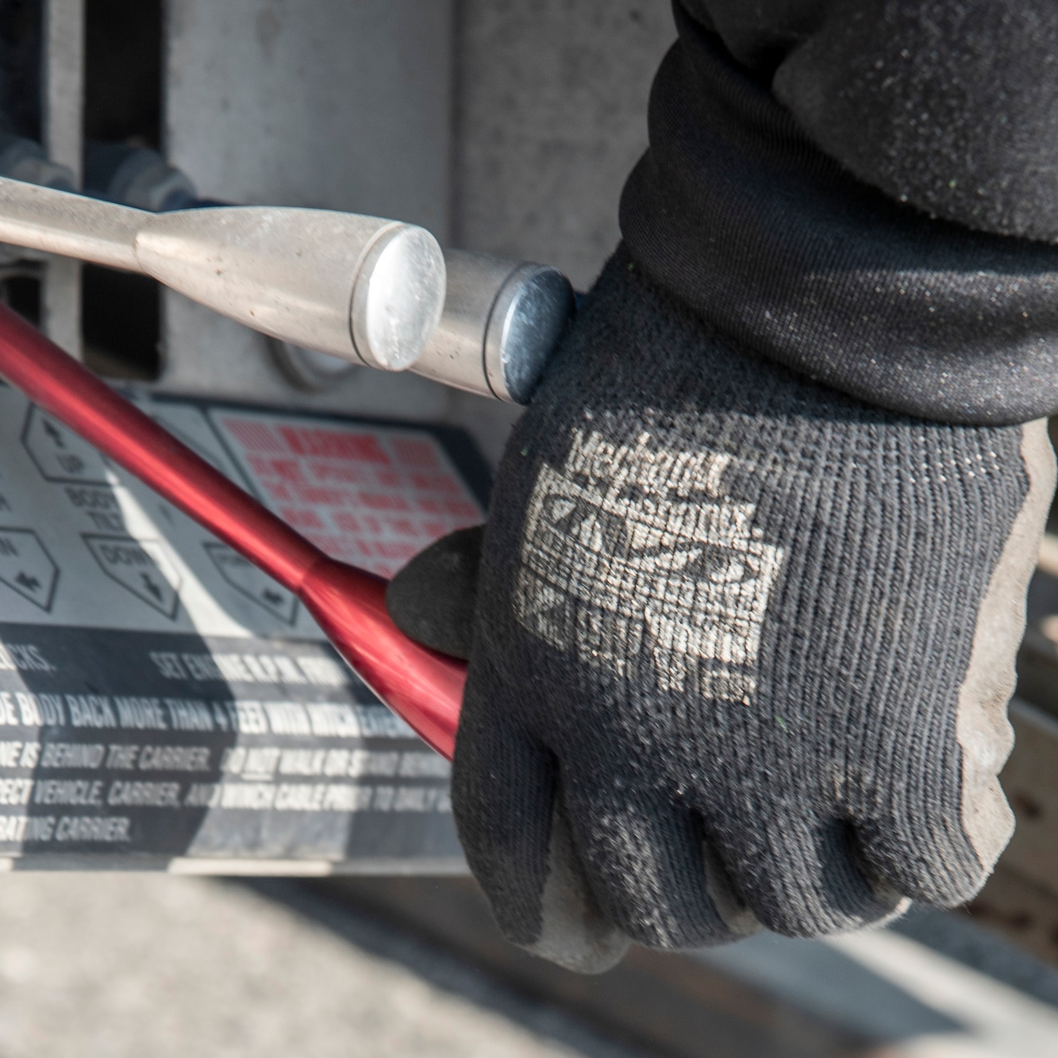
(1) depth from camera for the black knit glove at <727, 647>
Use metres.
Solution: 0.410m
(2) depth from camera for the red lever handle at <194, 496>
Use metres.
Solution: 0.503m
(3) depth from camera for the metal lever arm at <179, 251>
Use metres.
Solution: 0.413m
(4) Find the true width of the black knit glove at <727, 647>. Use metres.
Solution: 0.110m
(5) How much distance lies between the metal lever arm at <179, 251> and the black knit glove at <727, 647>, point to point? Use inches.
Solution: 4.9in
